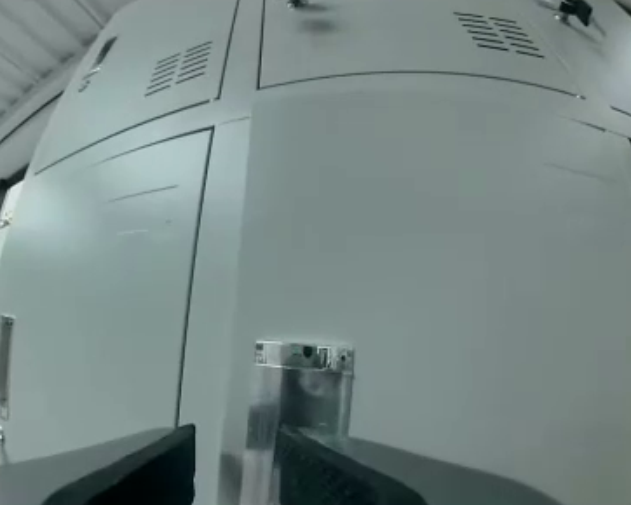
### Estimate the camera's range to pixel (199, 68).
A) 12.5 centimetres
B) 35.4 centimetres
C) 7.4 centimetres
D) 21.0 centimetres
D

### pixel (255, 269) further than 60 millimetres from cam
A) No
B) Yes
B

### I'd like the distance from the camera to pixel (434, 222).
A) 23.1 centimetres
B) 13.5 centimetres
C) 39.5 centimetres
B

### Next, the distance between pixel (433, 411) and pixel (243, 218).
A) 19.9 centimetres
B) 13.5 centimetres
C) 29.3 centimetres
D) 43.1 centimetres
B

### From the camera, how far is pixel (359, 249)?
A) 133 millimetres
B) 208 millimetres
A

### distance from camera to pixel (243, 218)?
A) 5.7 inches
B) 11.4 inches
A

